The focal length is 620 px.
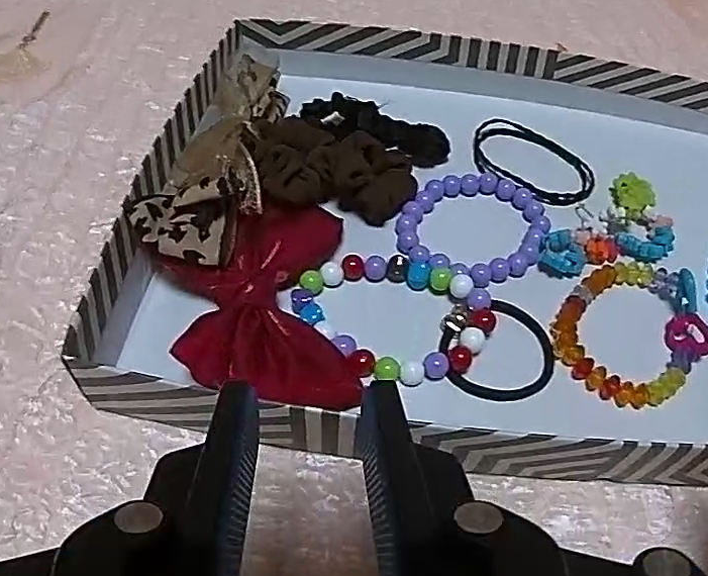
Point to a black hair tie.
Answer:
(499, 361)

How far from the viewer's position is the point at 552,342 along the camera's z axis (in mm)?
237

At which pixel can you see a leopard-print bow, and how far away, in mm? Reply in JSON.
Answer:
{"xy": [190, 223], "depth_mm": 225}

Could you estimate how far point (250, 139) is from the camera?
24.9cm

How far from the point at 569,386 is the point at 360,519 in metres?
0.094

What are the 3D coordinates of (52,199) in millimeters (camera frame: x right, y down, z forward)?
(-149, -42, 280)

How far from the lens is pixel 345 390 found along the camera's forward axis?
0.211m

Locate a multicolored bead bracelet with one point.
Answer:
[383, 320]

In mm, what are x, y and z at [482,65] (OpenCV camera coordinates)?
(72, -122, 323)

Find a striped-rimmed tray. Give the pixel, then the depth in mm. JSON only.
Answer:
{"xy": [524, 447], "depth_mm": 179}

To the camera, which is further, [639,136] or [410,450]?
[639,136]

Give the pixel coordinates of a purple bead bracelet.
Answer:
[471,223]

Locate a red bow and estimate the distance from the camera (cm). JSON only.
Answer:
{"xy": [261, 341], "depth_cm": 21.4}

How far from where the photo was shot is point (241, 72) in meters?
0.287

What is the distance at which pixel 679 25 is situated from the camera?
431 millimetres

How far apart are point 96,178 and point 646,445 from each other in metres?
0.269

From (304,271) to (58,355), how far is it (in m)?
0.105

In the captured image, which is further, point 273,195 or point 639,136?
point 639,136

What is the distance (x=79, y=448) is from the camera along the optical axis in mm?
203

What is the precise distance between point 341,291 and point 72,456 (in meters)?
0.123

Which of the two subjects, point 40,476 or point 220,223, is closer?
point 40,476

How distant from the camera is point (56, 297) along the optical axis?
0.243 metres

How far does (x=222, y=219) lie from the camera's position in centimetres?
22.8
